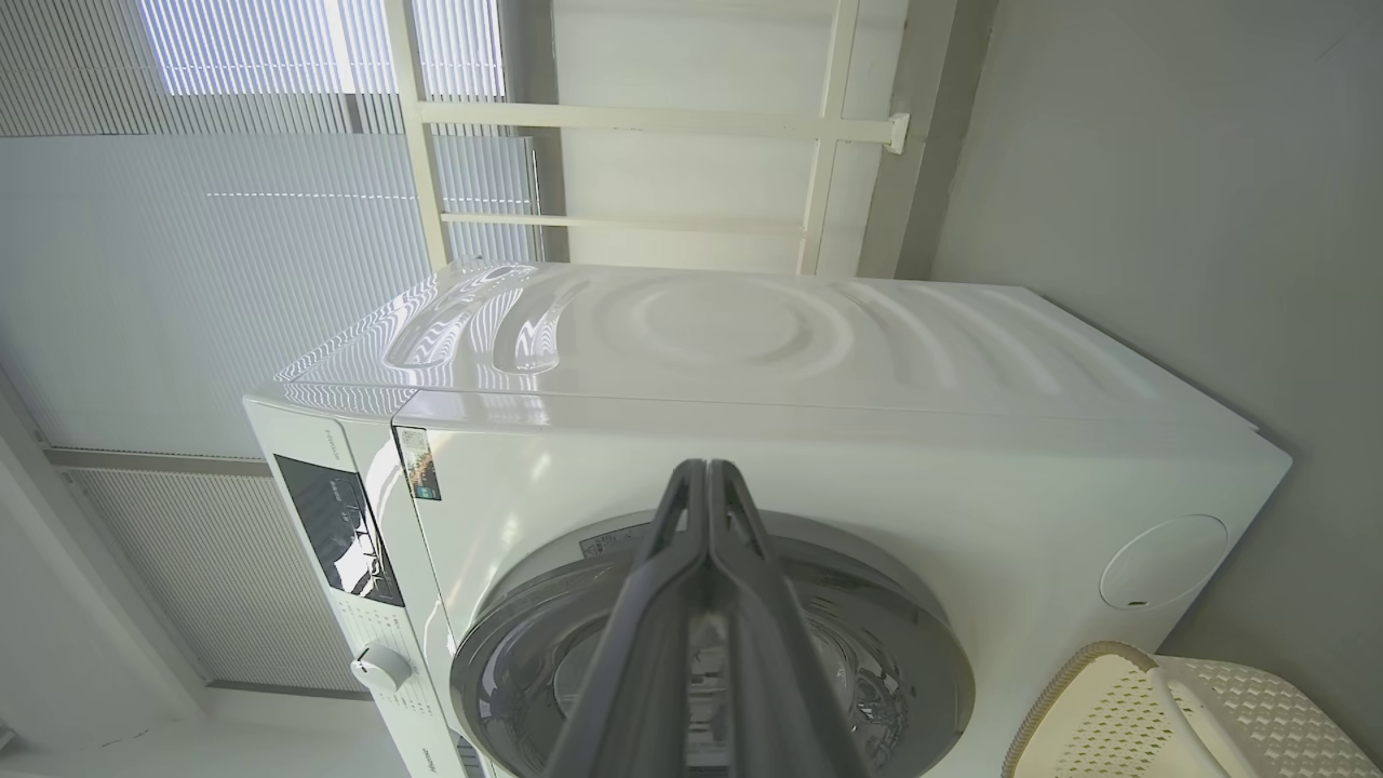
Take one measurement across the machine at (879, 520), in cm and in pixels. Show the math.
Physical size: about 74.9 cm
Edge pixels: (297, 520), (1250, 520)
Size in the image = 1250 - 297 = 953 px
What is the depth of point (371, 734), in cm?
182.1
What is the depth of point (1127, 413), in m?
0.402
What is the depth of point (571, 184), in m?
1.091
